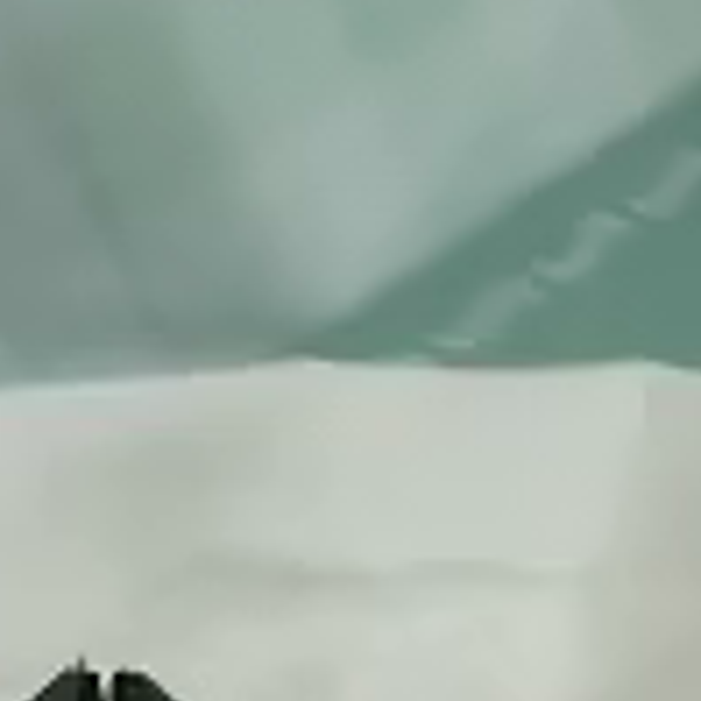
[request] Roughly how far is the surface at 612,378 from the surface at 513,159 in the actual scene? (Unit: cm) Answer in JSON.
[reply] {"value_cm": 6.3}
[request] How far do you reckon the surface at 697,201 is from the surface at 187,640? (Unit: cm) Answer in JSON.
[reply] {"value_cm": 17.7}
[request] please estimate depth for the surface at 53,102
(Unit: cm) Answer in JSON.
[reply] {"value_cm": 33.8}
